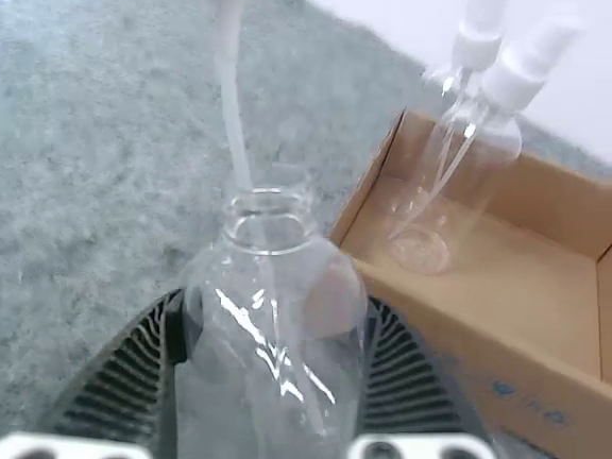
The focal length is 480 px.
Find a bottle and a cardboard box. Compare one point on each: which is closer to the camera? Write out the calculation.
Bottle: pixel (275, 300), depth ≈ 11.9 cm
Cardboard box: pixel (516, 318), depth ≈ 25.3 cm
Comparison: 11.9 < 25.3
Closer: bottle
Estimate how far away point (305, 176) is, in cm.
31.8
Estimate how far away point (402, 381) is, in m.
0.096
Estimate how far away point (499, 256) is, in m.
0.282
